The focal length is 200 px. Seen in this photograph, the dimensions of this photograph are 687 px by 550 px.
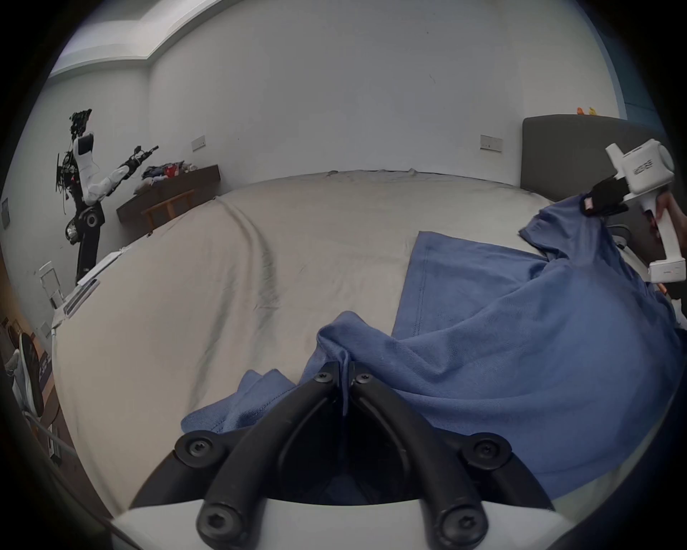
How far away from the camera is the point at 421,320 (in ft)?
0.497

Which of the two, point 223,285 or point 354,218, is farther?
point 354,218

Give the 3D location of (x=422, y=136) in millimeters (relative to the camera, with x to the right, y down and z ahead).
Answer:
(477, -853, 998)

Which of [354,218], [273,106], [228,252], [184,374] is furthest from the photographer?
[273,106]

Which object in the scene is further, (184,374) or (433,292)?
(433,292)

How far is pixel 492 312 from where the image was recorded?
5.57 inches

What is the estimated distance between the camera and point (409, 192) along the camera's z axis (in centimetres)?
55.0

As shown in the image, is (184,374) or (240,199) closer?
(184,374)

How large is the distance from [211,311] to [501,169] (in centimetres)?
160.6

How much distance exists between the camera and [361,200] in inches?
19.31

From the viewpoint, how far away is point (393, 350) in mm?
121

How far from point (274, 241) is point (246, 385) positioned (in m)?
0.234

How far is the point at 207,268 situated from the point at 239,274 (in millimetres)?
74

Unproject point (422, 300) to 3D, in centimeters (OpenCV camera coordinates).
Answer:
(6.9, 2.2, 17.0)

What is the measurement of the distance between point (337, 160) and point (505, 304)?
1.302 meters

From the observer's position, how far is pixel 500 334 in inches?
4.95

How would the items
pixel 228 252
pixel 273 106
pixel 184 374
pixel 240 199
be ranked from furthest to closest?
pixel 273 106, pixel 240 199, pixel 228 252, pixel 184 374

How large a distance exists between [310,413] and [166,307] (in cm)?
24.1

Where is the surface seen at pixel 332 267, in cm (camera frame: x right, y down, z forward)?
(-1.3, -0.9, 22.6)

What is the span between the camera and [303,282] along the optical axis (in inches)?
8.14

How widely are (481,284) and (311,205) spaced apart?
42.1 centimetres

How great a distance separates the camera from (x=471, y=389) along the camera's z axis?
0.331ft

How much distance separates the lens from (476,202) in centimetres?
46.6
